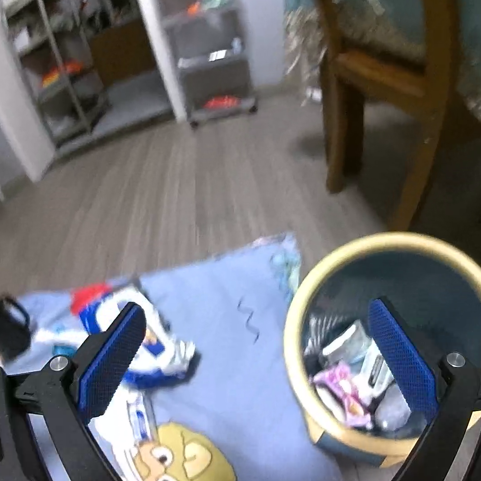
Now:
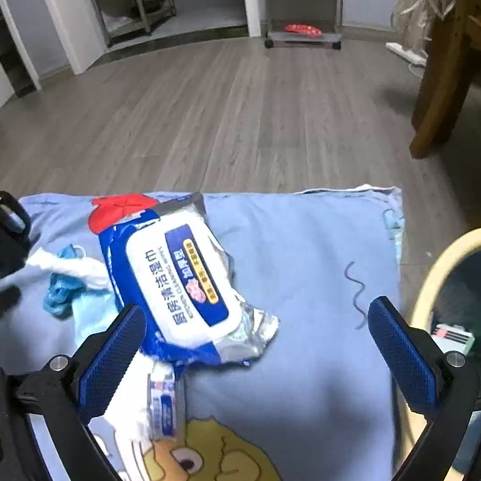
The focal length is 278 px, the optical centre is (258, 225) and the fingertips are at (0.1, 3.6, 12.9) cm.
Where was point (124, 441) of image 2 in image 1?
[120, 452]
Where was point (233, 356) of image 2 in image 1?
[170, 372]
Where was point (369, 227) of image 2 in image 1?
[256, 271]
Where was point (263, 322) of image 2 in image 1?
[186, 348]
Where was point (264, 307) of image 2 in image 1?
[186, 339]
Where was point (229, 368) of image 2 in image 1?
[176, 384]
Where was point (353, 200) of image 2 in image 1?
[246, 255]
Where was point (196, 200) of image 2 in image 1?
[134, 281]
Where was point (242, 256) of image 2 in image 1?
[174, 312]
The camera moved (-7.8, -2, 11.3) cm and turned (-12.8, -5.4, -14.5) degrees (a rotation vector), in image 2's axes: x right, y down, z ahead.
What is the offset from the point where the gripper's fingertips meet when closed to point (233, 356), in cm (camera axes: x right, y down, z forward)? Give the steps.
Match in image 1: (170, 372)
Lens distortion: too large to triangulate
Estimated depth ≈ 17.7 cm
Right of the camera ≈ -1.8 cm
Down from the camera ≈ 9.1 cm
From the fingertips = (right, down, depth) - fingertips = (-1.8, 9.1, 17.7) - (0.1, 3.6, 12.9) = (-1.9, 5.5, 4.8) cm
If I closed now, would that point be between the fingertips? no
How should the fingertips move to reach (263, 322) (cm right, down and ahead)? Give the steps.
Match in image 1: (186, 348)
Lens distortion: too large to triangulate
Estimated depth ≈ 19.0 cm
Right of the camera ≈ 0.3 cm
Down from the camera ≈ 6.9 cm
From the fingertips = (right, down, depth) - fingertips = (0.3, 6.9, 19.0) - (0.1, 3.6, 12.9) = (0.2, 3.3, 6.1) cm
If I closed now, would that point be between the fingertips? no
